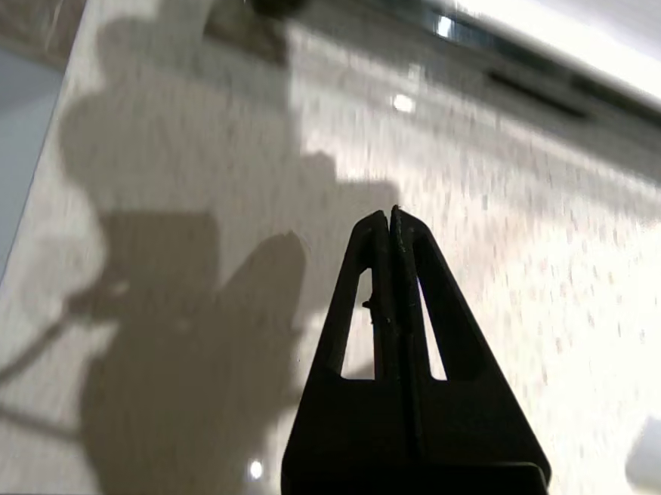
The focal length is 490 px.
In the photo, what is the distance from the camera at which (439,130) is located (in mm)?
208

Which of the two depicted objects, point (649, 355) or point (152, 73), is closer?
point (152, 73)

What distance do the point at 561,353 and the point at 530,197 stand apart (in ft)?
0.254

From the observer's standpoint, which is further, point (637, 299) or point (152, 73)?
point (637, 299)

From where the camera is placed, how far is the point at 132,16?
0.190 metres

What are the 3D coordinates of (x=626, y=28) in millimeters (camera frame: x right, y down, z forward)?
(88, -65, 143)

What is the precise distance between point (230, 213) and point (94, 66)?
0.076 m

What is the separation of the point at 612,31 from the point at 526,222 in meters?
0.092

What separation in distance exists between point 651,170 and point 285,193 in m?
0.167

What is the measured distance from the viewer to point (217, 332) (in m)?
0.214

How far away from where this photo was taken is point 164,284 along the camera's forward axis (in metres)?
0.209

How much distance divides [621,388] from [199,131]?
234 mm

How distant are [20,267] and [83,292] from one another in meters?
0.026

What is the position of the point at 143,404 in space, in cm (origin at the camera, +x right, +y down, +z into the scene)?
(-8.1, 6.9, 21.6)

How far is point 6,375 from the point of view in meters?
0.210

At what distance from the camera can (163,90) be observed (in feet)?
0.645

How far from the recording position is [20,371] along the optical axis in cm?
21.0

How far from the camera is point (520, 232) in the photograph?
0.218m

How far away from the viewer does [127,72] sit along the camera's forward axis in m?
0.194

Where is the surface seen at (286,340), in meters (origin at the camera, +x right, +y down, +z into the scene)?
(-0.019, 0.041, 0.216)
